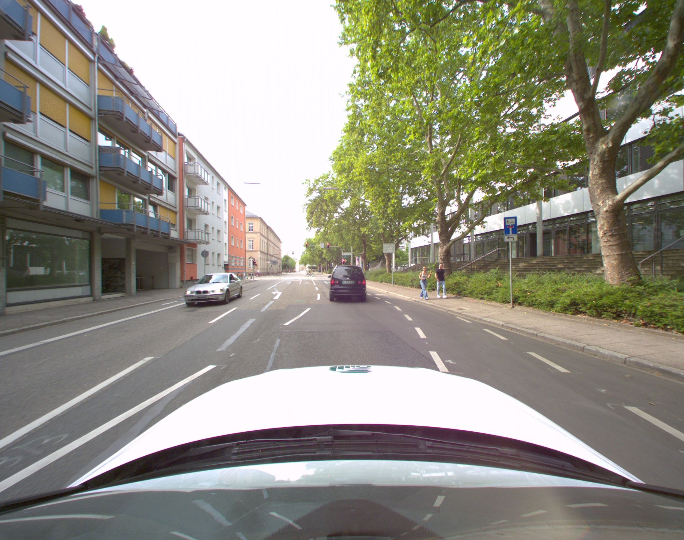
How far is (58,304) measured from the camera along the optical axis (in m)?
10.6

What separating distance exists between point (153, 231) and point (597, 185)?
1965 cm

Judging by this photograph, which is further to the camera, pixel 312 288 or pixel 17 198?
pixel 312 288

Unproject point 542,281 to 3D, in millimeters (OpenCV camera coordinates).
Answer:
(7429, 481, 9709)

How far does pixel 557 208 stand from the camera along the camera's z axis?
20.7m

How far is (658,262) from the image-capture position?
10.9 m

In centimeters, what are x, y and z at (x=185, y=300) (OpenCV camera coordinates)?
(-876, 172, 1388)

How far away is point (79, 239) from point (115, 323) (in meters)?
7.03

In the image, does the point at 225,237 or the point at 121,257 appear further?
the point at 225,237

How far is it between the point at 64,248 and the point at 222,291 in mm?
7937

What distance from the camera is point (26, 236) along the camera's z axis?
33.9 feet

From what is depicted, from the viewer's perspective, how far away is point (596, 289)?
690cm

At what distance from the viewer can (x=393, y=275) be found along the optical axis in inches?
897

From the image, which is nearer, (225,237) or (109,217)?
(109,217)

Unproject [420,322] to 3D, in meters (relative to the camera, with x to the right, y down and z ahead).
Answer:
(2.15, 1.54, 7.45)

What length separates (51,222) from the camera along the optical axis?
10.2 metres

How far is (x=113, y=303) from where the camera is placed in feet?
39.0

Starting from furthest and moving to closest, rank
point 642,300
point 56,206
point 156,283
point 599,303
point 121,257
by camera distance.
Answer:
1. point 156,283
2. point 121,257
3. point 56,206
4. point 599,303
5. point 642,300

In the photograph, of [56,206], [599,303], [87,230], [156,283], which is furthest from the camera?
[156,283]

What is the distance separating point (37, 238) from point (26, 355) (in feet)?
32.6

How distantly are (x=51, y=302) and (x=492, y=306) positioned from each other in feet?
57.0

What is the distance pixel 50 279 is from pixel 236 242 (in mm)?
25789

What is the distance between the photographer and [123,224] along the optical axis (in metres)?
12.8
